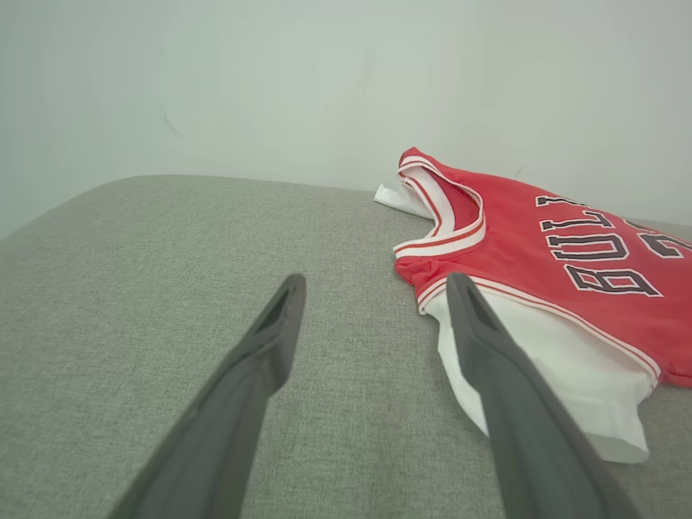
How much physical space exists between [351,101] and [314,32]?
0.351 ft

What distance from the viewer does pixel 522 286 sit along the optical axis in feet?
0.84

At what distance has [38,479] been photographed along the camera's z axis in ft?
0.52

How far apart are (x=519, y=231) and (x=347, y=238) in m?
0.16

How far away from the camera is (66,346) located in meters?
0.22

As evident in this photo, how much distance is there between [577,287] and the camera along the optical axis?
0.26 metres

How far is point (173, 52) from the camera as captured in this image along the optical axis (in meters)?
0.55

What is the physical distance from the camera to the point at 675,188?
56.5cm

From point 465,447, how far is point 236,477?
0.14 m

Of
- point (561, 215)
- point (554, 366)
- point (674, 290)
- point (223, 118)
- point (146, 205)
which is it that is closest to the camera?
point (554, 366)

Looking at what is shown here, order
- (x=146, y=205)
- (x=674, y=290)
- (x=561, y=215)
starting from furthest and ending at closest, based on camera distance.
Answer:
(x=146, y=205), (x=561, y=215), (x=674, y=290)

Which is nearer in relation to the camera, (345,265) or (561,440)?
(561,440)

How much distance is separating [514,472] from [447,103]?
1.905 feet

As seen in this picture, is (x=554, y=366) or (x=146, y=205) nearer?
(x=554, y=366)

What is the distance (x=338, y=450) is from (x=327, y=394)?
31 mm

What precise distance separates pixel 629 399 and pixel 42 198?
91.6cm

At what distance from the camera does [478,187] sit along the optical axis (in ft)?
1.12

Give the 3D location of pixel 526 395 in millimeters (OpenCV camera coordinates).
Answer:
(36, 27, 65)

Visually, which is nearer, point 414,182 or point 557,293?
point 557,293

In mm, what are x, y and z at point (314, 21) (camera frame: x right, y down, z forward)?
(-45, -345, 515)

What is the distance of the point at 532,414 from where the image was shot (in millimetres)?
62

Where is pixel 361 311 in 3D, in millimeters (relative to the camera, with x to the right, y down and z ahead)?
(11, 36, 244)

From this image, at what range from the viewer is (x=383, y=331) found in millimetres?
229
